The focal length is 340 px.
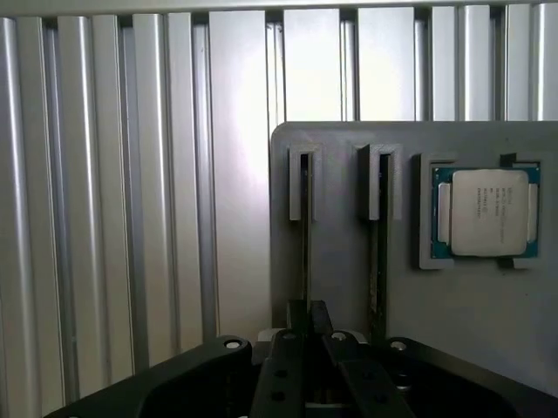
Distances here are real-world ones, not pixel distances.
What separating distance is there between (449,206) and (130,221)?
0.165 m

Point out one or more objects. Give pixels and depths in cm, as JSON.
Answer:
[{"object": "processor chip", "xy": [487, 212], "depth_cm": 16.4}, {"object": "grey holder", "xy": [340, 271], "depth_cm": 18.0}, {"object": "ram", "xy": [305, 228], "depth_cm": 17.2}]

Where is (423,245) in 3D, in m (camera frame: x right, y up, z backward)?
(0.071, -0.016, -0.168)

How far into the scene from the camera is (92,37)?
18.2 cm

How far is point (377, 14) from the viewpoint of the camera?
18.1 centimetres

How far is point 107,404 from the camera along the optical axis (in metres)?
0.073

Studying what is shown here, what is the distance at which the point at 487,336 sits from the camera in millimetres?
181

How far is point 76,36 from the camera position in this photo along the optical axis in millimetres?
181

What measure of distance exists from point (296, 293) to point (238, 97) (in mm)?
109

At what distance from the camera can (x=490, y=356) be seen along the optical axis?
0.182 metres

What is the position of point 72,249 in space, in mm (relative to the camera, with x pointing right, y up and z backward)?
(-112, -20, -186)

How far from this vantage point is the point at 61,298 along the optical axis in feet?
0.616

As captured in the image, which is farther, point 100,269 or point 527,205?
point 100,269

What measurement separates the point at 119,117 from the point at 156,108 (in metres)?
0.021

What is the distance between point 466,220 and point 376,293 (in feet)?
0.185

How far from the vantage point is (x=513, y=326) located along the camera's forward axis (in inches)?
7.12
